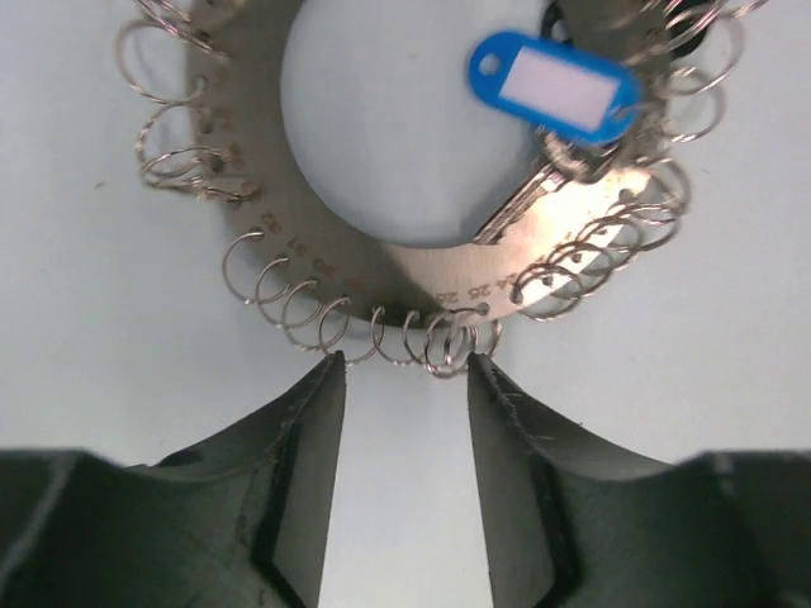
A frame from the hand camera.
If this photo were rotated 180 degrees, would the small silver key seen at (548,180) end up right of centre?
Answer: no
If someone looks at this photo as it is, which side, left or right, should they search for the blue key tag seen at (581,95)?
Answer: right
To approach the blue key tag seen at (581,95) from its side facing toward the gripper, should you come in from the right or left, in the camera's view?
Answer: left
